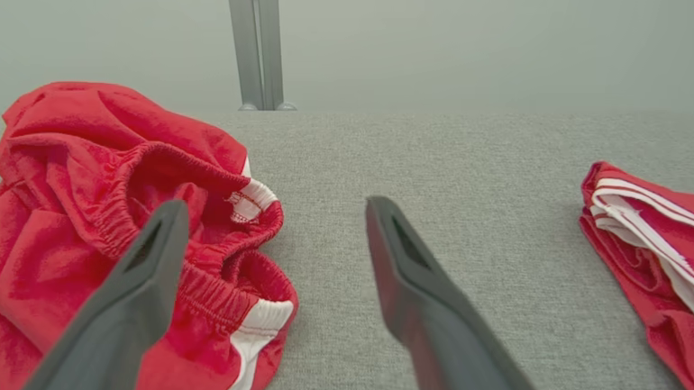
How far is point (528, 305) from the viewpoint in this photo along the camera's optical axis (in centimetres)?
26.0

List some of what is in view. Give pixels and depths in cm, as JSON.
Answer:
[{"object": "small white label", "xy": [247, 202], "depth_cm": 26.9}]

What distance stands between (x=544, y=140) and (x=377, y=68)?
373 millimetres

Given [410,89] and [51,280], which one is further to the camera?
[410,89]

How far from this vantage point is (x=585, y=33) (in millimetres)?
704

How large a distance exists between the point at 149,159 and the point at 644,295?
0.877 ft

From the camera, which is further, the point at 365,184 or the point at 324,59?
the point at 324,59

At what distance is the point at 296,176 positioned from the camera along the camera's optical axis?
1.131ft

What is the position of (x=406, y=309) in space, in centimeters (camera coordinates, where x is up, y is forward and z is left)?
(-2.1, 8.6, -1.1)

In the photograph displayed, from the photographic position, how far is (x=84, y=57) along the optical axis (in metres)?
0.700

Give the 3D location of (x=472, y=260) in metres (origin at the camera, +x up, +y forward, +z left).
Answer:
(-0.039, 0.283, -0.072)

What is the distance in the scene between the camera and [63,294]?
0.583ft

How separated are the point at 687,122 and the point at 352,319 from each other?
0.402 meters

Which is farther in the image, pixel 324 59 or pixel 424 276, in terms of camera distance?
pixel 324 59

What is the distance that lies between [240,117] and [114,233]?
280mm

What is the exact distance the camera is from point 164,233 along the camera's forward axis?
0.091 metres

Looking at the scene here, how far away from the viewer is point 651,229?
0.901 feet

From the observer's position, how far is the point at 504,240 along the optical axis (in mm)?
300
